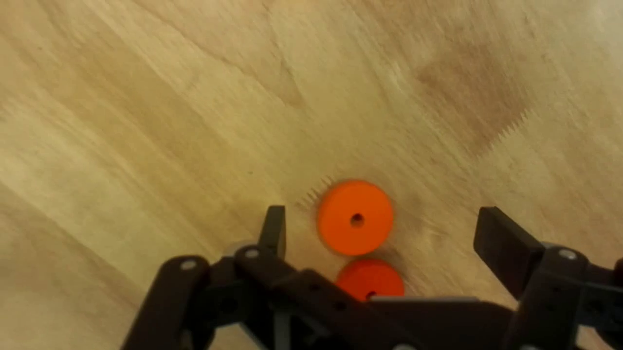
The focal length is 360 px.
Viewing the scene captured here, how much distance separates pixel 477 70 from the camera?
0.588ft

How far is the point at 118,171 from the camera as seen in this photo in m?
0.156

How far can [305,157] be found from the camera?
0.559 feet

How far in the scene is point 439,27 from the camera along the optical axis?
171mm

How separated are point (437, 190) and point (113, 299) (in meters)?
0.167

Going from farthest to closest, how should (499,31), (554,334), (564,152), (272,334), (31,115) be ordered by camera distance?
1. (564,152)
2. (499,31)
3. (31,115)
4. (272,334)
5. (554,334)

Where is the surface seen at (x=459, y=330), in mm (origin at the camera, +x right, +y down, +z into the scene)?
(35, 36, 85)

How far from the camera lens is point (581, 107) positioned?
0.643 ft

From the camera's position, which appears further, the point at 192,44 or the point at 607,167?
the point at 607,167

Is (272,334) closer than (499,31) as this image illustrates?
Yes

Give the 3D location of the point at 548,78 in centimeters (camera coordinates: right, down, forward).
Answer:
(12.4, -5.2, 18.8)

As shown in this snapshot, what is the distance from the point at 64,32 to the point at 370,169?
0.143 metres

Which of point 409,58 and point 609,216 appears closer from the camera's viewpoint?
point 409,58

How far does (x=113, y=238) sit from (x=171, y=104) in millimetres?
66

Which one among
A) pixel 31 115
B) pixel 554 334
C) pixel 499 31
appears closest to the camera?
pixel 554 334

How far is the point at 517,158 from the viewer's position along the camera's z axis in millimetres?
194

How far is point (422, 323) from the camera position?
8.7 cm

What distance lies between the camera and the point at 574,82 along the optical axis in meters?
0.192

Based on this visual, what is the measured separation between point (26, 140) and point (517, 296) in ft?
0.663

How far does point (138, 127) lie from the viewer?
15.4 cm

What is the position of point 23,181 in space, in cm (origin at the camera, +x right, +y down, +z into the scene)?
(-12.1, 0.2, 15.0)

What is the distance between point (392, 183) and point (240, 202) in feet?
0.250

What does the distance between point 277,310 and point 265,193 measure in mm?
81
